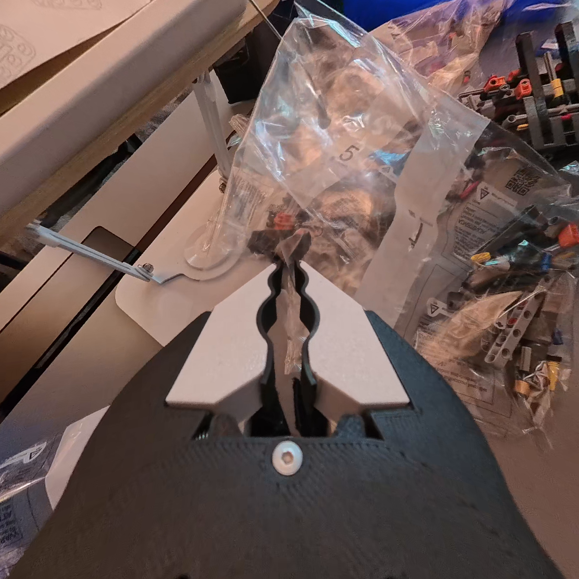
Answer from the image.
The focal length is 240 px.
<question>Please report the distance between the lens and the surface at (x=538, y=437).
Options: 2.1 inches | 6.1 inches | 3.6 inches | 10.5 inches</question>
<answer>6.1 inches</answer>
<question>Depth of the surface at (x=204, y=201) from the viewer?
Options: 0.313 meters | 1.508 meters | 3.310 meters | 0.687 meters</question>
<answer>0.313 meters</answer>
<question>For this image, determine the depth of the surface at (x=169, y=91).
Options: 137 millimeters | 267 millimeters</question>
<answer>137 millimeters</answer>
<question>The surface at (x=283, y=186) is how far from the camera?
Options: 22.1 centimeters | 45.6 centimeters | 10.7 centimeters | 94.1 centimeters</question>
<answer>22.1 centimeters</answer>
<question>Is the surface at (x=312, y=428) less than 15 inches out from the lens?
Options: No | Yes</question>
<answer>Yes</answer>
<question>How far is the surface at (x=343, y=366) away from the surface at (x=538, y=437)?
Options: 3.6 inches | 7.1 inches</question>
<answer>7.1 inches</answer>
